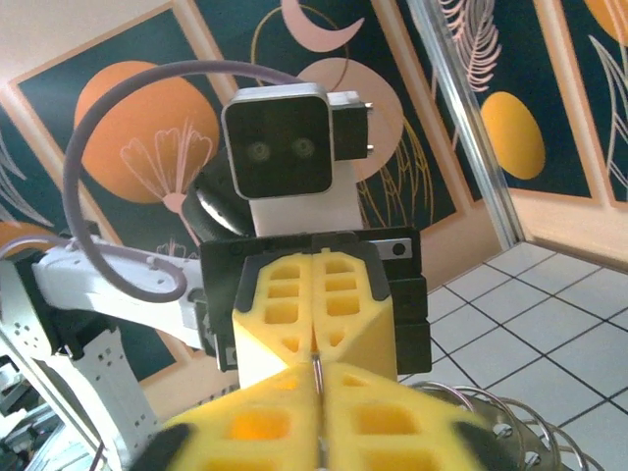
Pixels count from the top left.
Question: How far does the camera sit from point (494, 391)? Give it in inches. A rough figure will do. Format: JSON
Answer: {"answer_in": 21}

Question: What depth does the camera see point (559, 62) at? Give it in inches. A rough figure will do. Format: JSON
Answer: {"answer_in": 22}

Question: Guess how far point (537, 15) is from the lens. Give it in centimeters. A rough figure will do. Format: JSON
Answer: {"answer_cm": 55}

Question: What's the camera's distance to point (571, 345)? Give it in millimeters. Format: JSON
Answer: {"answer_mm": 528}

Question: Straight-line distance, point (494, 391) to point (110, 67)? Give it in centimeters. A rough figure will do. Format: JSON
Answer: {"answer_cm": 83}

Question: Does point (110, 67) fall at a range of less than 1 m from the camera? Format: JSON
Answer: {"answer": true}

